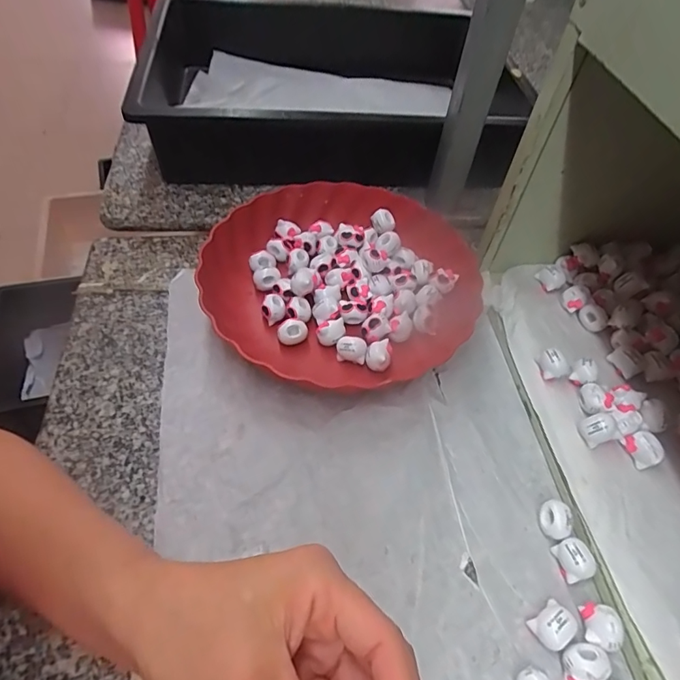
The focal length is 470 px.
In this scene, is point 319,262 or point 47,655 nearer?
point 47,655

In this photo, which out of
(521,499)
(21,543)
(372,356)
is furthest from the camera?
(372,356)

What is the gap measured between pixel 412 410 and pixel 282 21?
57.4 cm

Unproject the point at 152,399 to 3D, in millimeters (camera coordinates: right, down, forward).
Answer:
(-151, 48, 380)

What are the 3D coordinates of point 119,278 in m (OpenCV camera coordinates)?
(-0.214, -0.060, 0.457)

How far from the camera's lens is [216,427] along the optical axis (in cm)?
36.8

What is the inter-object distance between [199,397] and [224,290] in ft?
0.33

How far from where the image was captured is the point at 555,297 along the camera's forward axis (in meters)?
0.46

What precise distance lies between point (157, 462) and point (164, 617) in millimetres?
184

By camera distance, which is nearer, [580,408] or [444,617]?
[444,617]

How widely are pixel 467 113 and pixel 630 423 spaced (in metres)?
0.31

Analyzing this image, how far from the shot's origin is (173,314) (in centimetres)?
43.3

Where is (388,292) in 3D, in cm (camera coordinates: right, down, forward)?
(4.6, -4.6, 44.8)

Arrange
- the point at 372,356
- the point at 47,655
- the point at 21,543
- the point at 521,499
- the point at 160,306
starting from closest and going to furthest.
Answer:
the point at 21,543, the point at 47,655, the point at 521,499, the point at 372,356, the point at 160,306

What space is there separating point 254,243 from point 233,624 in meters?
0.36

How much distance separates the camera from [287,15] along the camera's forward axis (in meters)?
0.64

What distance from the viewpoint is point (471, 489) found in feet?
1.16

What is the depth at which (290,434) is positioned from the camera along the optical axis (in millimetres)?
368

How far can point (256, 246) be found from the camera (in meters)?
0.47

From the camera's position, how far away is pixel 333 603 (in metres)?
0.18

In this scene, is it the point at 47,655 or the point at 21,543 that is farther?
the point at 47,655

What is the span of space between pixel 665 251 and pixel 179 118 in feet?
1.62

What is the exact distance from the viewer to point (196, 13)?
25.51 inches
